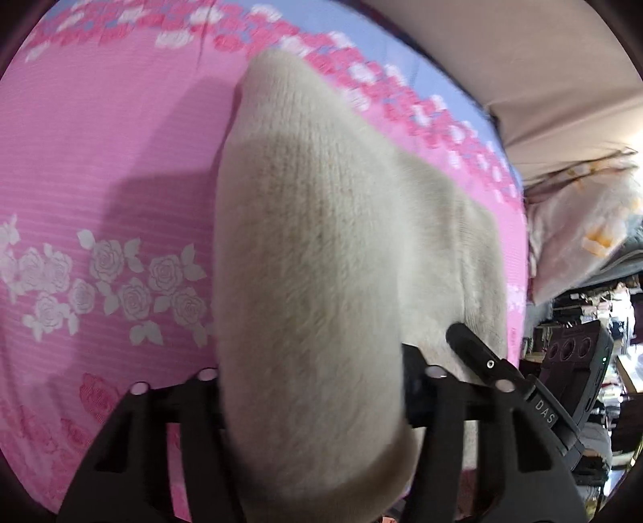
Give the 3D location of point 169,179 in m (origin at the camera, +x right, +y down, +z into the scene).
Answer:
(-0.084, -0.046, 0.113)

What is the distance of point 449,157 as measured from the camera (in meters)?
0.301

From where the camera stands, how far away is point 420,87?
0.286 m

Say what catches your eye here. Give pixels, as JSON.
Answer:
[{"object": "pale floral pillow", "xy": [582, 233]}, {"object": "pink rose-patterned sheet", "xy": [101, 160]}, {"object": "cream knitted garment", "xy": [314, 225]}]

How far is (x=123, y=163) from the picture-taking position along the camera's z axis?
97 mm

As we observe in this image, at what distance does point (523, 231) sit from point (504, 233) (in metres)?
0.183

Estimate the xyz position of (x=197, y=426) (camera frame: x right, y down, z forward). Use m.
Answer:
(-0.034, 0.045, 0.052)

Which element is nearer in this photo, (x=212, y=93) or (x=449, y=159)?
(x=212, y=93)

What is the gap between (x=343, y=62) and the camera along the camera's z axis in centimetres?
20.9

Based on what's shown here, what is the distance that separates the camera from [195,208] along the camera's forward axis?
0.403 feet

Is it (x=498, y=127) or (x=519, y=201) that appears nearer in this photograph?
(x=498, y=127)

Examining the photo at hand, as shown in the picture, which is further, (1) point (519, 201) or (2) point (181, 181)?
(1) point (519, 201)

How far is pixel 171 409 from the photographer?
0.061m

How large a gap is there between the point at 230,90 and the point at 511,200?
61.4 centimetres

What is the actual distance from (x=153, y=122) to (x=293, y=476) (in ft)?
0.596

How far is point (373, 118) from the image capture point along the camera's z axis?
0.707 feet

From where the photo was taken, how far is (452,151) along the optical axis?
30.8 cm

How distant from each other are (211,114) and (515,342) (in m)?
0.665
